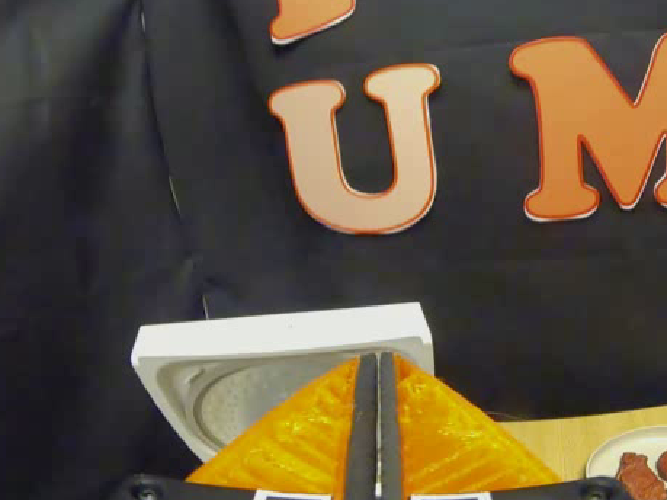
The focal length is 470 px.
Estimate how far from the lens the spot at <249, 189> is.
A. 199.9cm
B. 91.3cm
B. 91.3cm

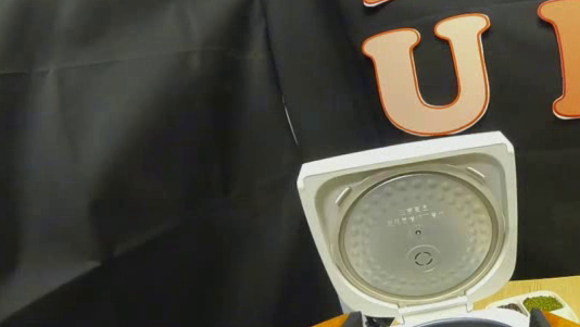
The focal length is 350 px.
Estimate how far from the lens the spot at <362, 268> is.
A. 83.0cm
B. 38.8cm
B. 38.8cm

